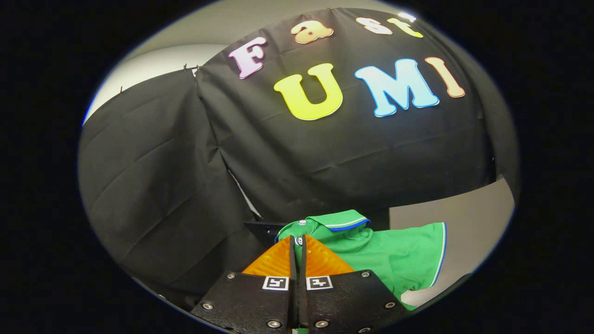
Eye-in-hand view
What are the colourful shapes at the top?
They are decorative letters fixed to a dark backdrop.

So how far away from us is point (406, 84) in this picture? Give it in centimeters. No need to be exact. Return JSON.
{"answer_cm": 46}

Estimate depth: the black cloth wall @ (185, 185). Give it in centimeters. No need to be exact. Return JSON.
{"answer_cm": 65}

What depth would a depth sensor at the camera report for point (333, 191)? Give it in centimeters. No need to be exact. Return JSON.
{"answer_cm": 84}

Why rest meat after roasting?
So it keeps its juices

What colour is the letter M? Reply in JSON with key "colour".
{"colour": "blue"}

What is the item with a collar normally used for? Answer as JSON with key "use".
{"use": "wearing on the upper body"}

